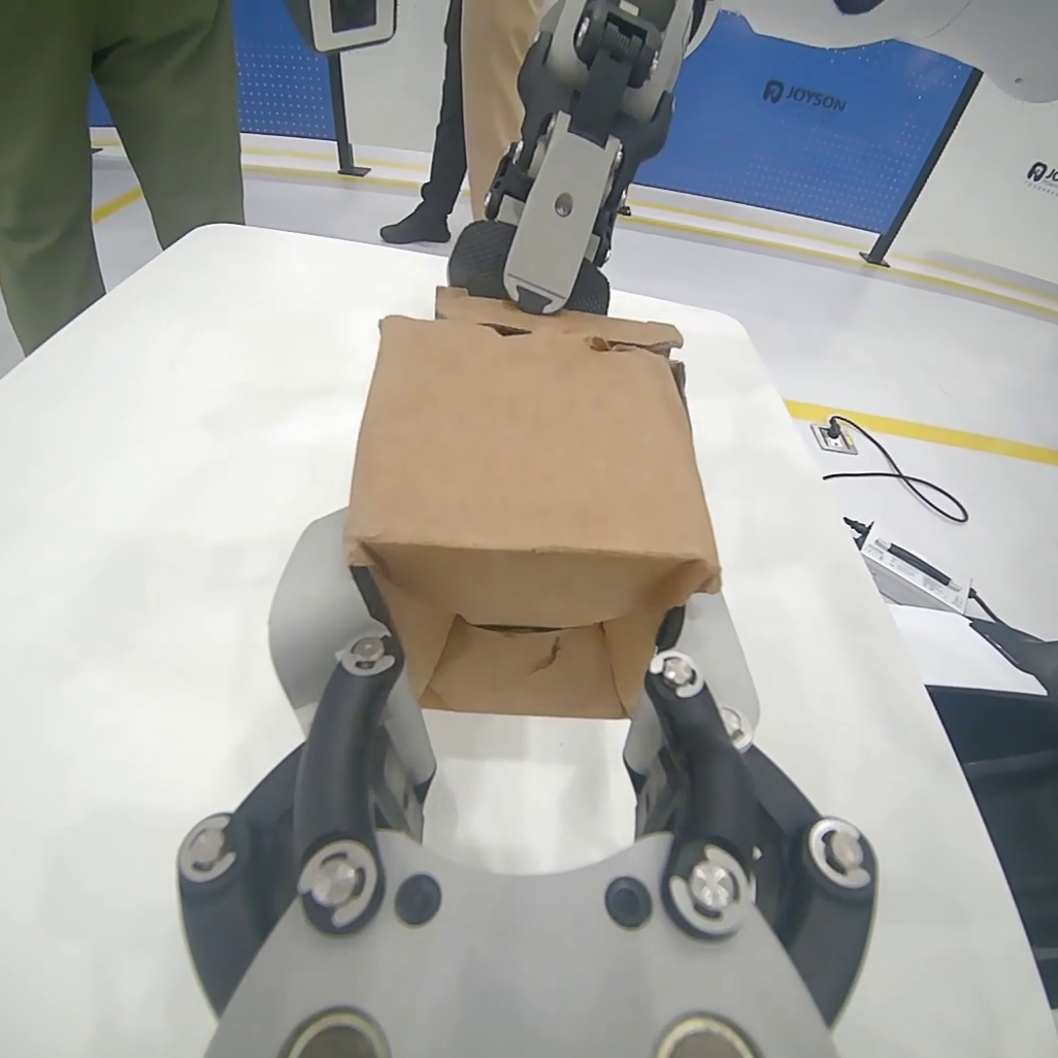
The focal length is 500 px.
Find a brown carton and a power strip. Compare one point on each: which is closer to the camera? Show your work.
Brown carton: pixel (527, 523), depth ≈ 9.2 cm
Power strip: pixel (907, 580), depth ≈ 106.5 cm
Comparison: 9.2 < 106.5
Closer: brown carton
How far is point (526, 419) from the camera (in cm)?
11.0
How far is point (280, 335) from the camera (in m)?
0.388
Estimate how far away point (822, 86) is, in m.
2.119
